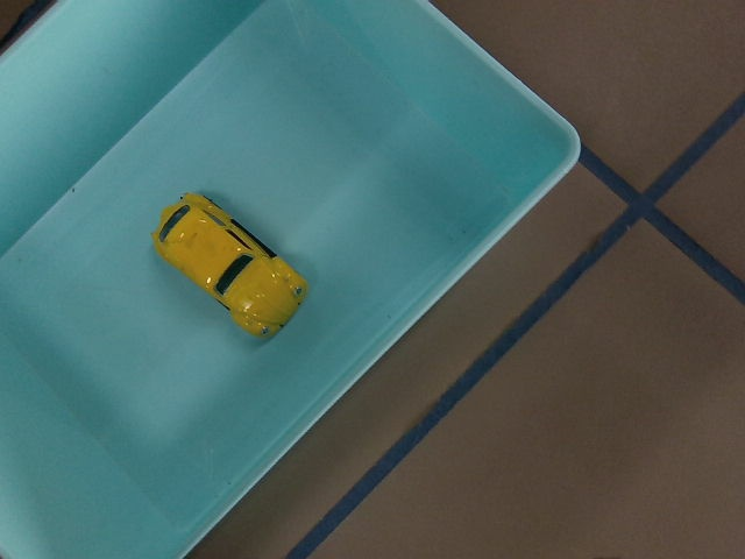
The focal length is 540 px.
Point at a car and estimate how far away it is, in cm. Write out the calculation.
Location: (198, 238)
Endpoints: (165, 208), (290, 318)
Size in the image = √((290 − 165)² + (318 − 208)²) = 167 px
Physical size ≈ 10.4 cm
Depth = focal length × physical size / size in the image = 540 × 10.4 / 167 = 33.6 cm
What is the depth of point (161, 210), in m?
0.362
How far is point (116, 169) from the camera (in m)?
0.368
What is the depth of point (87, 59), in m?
0.305
